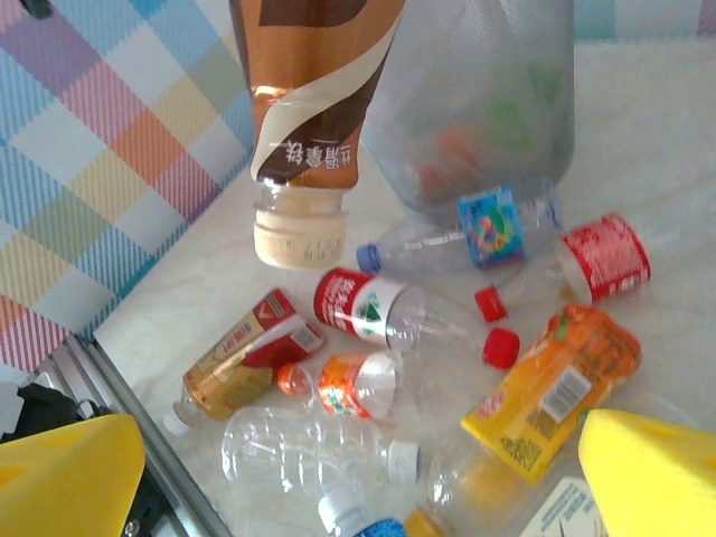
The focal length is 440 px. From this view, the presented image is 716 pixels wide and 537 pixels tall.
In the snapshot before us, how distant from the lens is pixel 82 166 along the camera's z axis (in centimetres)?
65.3

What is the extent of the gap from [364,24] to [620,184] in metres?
0.396

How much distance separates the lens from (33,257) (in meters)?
0.644

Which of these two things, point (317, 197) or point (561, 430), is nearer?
point (317, 197)

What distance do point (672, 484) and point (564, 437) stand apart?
24.5 cm

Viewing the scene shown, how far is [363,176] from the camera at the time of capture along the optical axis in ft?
2.008

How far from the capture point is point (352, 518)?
0.318m

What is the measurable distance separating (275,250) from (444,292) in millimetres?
301

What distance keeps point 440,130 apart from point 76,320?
662 millimetres

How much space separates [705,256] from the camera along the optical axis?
351mm

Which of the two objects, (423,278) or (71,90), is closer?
(423,278)

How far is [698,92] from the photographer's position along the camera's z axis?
1.469 feet

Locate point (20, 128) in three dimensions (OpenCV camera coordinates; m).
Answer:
(-0.449, -0.192, 0.589)

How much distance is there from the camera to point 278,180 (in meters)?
0.141

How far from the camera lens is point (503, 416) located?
29.1 cm

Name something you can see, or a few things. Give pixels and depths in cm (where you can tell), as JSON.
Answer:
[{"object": "clear white-cap bottle", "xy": [308, 449]}, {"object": "blue-label bottle", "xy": [483, 229], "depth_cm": 38.9}, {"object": "small orange-label bottle", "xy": [341, 386], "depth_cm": 36.4}, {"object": "orange bottle", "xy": [554, 386], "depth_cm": 29.0}, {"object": "red-and-white-label bottle", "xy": [369, 305], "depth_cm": 39.3}]

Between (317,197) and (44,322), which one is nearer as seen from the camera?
(317,197)

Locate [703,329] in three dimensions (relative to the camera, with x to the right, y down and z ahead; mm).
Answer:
(260, 44, 323)
